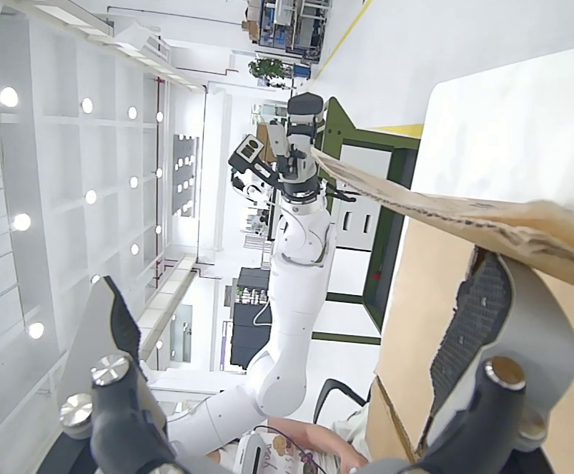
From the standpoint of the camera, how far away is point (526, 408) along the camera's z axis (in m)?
0.070

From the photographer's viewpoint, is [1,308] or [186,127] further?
[186,127]

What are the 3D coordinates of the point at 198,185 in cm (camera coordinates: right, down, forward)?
(-186.9, -105.9, 727.8)

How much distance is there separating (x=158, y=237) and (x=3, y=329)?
3.400 meters

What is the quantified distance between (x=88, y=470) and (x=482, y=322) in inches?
3.85

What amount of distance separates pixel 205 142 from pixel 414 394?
23.934ft

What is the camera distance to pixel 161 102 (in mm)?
7322

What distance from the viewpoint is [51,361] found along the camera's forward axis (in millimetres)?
5194

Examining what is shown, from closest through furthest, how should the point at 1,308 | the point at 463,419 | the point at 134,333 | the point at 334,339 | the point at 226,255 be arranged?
the point at 463,419 < the point at 134,333 < the point at 334,339 < the point at 1,308 < the point at 226,255

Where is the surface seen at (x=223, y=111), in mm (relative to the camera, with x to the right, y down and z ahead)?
(-1274, -2466, 6902)

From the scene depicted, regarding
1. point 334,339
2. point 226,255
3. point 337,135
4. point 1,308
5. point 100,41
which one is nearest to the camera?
point 337,135

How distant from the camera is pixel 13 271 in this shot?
4683 mm

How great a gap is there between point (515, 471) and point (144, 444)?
3.20 inches

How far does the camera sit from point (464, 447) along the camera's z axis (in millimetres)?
57

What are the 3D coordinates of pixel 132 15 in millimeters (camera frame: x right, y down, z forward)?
(-2471, -3523, 5572)

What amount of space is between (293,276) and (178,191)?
23.821ft

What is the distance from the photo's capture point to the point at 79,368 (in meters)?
0.090

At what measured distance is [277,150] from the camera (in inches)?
19.10

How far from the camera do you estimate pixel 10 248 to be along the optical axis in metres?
4.629

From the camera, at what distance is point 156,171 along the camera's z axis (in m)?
7.460

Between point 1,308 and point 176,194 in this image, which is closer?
point 1,308

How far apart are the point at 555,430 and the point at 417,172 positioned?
1.926 feet
